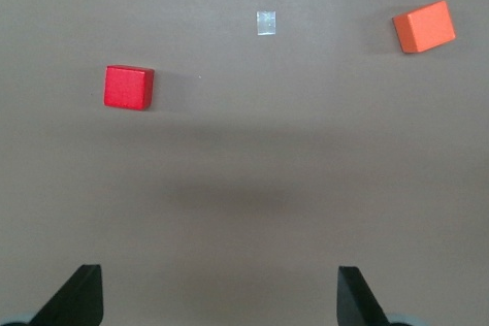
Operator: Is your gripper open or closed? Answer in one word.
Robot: Open
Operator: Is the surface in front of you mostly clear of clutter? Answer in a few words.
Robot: Yes, it's mostly clear.
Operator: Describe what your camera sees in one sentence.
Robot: A red block and an orange block sit on a plain grey surface with a small shiny, pale square between them, and two dark gripper fingers show at the bottom edge.
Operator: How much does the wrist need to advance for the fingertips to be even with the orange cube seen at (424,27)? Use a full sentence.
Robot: The gripper's remaining advance to be level with the orange cube seen at (424,27) is 33.5 centimeters.
